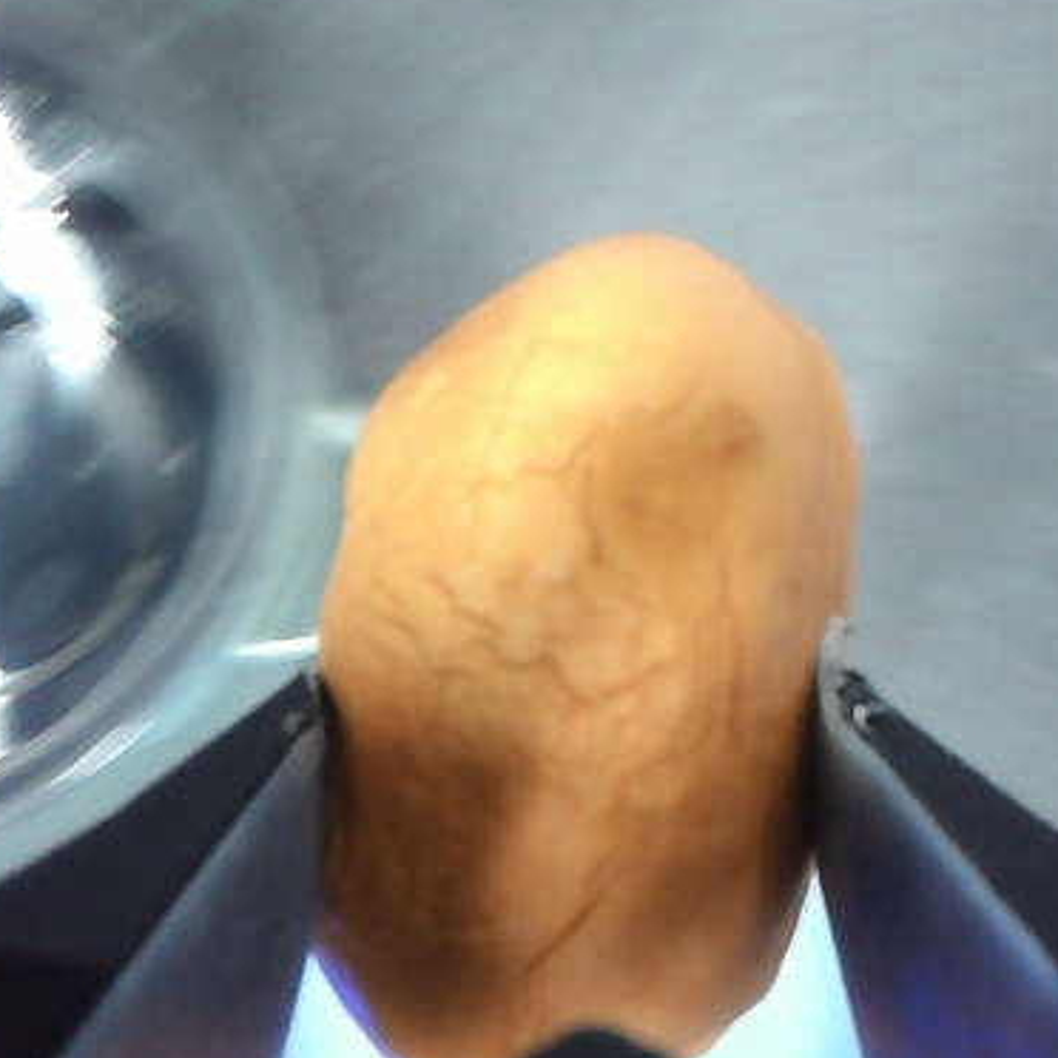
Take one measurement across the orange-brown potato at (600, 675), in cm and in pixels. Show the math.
Actual size ≈ 4.6 cm
Opposite edges: (323, 633), (807, 707)
Apparent size = √((807 - 323)² + (707 - 633)²) = 490 px
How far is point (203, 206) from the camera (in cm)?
36.9
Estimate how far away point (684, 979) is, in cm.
10.8
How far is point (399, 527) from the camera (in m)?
0.116
